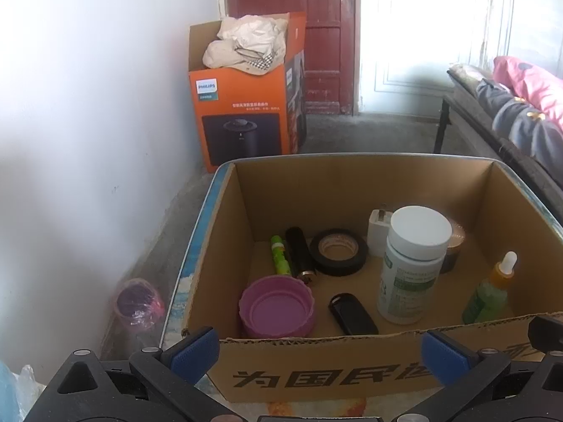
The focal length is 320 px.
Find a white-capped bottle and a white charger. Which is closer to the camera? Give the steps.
White-capped bottle: at (413, 270), depth ~ 24.3 cm
White charger: at (377, 232), depth ~ 33.4 cm
Compare the depths: 24.3 < 33.4
Closer: white-capped bottle
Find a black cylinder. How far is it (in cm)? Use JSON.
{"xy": [299, 253], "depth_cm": 34.2}
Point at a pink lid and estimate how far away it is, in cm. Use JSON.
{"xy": [277, 306], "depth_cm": 30.1}
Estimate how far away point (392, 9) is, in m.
1.354
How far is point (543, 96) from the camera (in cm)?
64.6
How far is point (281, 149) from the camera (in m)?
1.267
